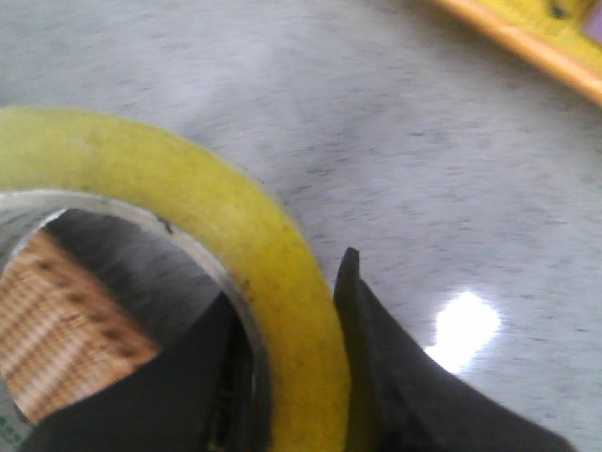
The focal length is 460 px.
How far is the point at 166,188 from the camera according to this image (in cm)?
8.8

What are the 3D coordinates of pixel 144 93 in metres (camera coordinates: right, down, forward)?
(-0.097, -0.069, 0.287)

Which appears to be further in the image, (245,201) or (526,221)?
(526,221)

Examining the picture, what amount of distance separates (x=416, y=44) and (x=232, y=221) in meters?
0.22

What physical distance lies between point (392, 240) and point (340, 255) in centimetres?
3.0

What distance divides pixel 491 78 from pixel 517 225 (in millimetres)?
83

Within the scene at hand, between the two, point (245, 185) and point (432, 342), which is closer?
point (245, 185)

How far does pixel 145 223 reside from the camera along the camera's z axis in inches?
3.43

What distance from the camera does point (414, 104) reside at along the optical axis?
262mm

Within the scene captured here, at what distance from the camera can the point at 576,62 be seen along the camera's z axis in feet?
0.62

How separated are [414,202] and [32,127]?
0.661ft

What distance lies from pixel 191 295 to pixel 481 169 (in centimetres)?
17.5

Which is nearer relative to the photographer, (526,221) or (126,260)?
(526,221)

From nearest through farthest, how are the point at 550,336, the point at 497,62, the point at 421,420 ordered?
the point at 421,420, the point at 550,336, the point at 497,62

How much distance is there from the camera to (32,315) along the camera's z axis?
0.26m

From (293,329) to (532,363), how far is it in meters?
0.19

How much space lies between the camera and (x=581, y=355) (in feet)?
0.76

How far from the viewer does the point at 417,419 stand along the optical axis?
0.07 meters

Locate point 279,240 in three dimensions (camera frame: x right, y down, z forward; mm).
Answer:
(-4, 7, 92)

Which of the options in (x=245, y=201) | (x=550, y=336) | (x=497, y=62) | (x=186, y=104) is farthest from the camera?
(x=186, y=104)

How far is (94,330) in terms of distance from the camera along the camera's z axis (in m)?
0.20

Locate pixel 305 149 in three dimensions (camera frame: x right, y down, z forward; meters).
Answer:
(0.002, -0.032, 0.267)

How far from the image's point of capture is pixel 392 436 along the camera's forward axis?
6.6 cm
